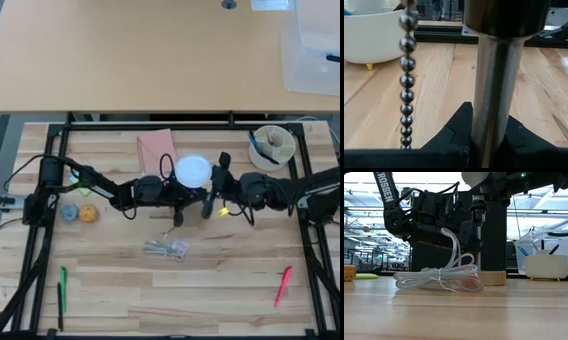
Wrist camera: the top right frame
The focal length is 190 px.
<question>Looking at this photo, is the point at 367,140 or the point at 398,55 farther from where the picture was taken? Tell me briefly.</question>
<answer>The point at 398,55 is deeper.</answer>
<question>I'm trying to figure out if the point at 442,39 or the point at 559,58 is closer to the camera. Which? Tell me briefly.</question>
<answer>The point at 559,58 is in front.</answer>
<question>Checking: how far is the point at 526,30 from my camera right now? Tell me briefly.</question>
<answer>Depth: 49 mm.</answer>
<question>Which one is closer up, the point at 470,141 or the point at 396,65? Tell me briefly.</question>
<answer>The point at 470,141 is closer to the camera.</answer>
